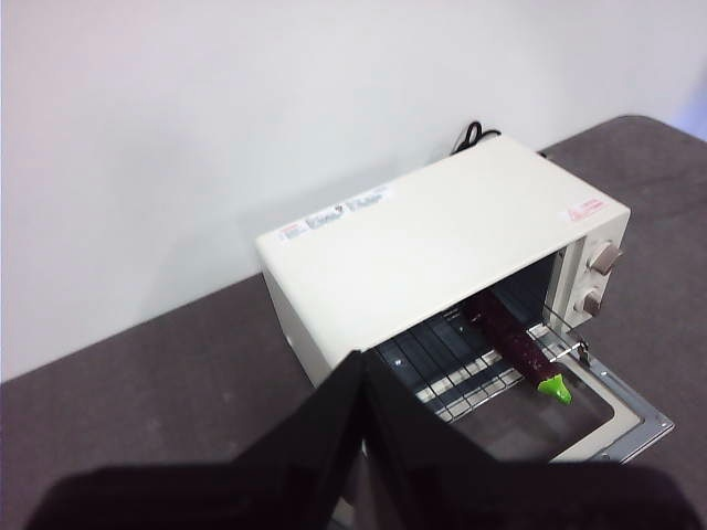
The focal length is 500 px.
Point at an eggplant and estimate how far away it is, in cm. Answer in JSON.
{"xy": [482, 309], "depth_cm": 57.1}
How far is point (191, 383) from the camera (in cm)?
69.1
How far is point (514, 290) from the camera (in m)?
0.662
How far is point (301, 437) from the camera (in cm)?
8.6
